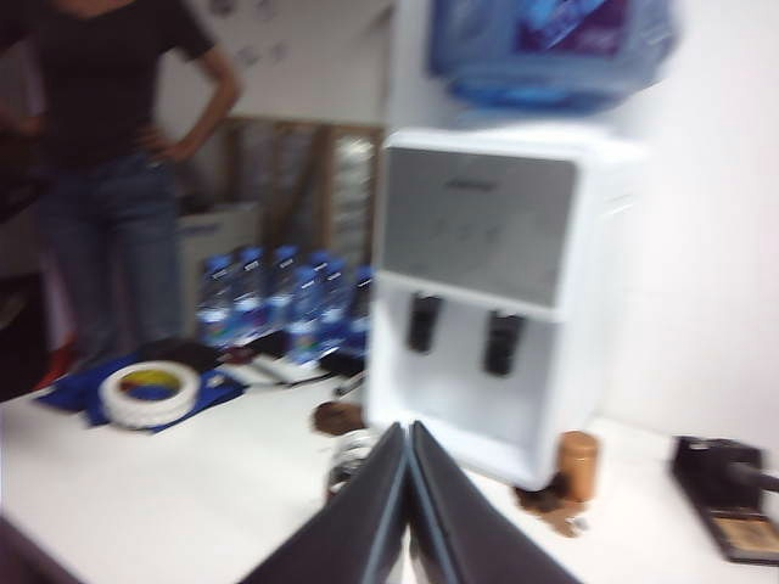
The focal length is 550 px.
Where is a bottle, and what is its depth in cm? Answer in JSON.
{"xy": [304, 327], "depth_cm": 94.6}
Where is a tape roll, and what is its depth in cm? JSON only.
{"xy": [125, 408], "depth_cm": 70.7}
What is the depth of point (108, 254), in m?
1.558
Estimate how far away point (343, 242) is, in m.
2.517
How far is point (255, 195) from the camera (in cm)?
253.2
